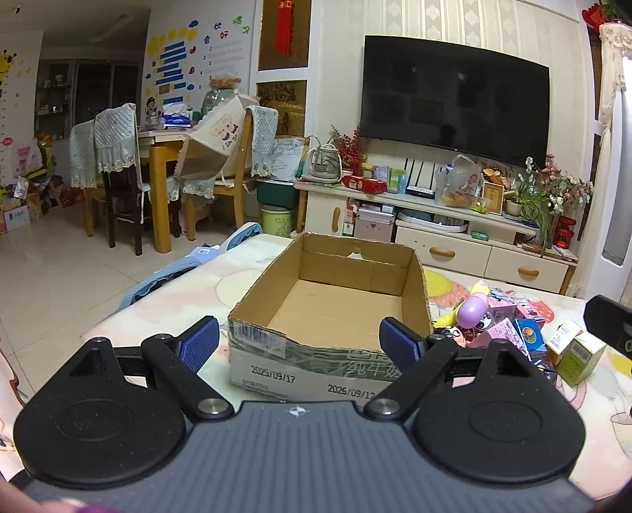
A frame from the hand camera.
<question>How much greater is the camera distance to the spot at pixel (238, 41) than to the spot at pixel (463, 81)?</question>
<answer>That's about 0.57 m.</answer>
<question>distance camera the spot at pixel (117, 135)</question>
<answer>Approximately 1.34 m.</answer>
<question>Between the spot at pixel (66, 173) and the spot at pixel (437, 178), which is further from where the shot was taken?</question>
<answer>The spot at pixel (66, 173) is further.</answer>
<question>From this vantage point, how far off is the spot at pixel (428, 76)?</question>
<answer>1.35 m.</answer>
